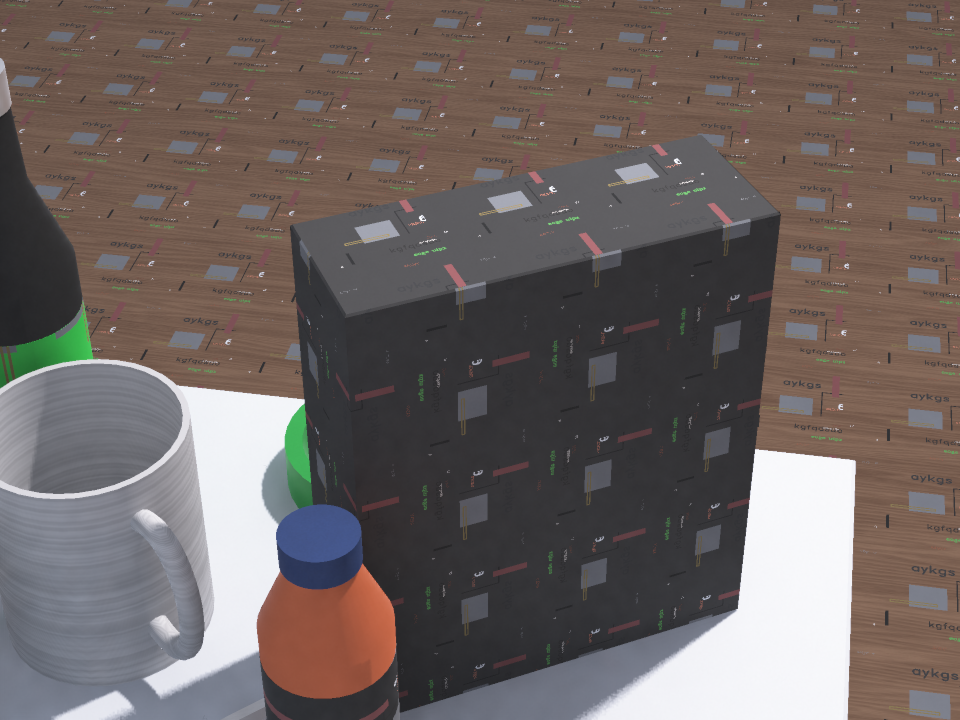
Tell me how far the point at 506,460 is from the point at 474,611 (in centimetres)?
7.7

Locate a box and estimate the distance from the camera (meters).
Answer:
(541,404), 0.693 meters

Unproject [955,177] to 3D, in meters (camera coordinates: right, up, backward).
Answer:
(0.702, 0.269, -2.700)

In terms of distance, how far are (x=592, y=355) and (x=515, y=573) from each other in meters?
0.106

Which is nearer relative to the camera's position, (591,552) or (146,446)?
(591,552)

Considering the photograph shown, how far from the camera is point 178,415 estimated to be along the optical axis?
77.2 centimetres

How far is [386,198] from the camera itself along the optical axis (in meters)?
2.664

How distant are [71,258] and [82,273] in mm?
1771

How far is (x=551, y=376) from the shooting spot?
687mm

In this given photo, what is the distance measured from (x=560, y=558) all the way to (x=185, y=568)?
151 mm

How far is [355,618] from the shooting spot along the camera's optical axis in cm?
64.9

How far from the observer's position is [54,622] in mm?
756

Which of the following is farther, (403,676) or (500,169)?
(500,169)

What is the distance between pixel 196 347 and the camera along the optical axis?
2378mm

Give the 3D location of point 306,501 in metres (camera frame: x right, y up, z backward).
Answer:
(-0.081, -0.066, -0.855)

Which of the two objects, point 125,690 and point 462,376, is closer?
point 462,376

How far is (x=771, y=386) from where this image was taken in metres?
2.304

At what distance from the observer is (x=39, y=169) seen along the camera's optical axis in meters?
2.736
